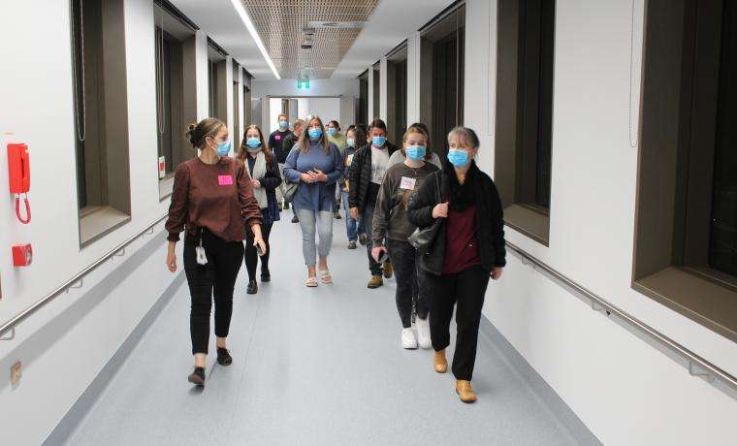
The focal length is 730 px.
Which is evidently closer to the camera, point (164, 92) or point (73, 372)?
point (73, 372)

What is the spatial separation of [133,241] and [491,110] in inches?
115

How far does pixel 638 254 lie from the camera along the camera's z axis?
2.99 m

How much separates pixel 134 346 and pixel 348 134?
233 inches

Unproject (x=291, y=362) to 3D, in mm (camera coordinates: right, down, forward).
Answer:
(-524, 945, 4938)

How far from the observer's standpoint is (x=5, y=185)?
3.01 m

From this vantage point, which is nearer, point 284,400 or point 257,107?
point 284,400

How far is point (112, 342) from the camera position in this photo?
15.3 ft

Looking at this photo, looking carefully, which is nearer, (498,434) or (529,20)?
(498,434)

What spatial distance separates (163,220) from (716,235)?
17.1 ft

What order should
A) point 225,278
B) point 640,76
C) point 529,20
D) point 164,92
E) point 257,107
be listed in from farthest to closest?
point 257,107 > point 164,92 > point 529,20 > point 225,278 > point 640,76

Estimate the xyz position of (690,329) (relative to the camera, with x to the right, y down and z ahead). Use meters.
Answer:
(1.14, 0.37, 2.56)

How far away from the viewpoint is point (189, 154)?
9.10 metres

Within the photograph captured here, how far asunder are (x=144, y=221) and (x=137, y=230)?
31cm

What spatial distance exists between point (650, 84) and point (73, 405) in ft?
10.6

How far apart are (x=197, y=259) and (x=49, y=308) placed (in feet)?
3.25

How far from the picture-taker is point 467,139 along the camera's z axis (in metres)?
4.14

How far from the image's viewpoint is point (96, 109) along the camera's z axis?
216 inches

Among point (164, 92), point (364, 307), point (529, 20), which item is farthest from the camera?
point (164, 92)

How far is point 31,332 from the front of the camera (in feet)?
10.7

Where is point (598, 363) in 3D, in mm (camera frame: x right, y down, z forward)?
(1072, 652, 3383)

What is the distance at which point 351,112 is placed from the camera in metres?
19.8

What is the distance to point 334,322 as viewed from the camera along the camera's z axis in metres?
5.98
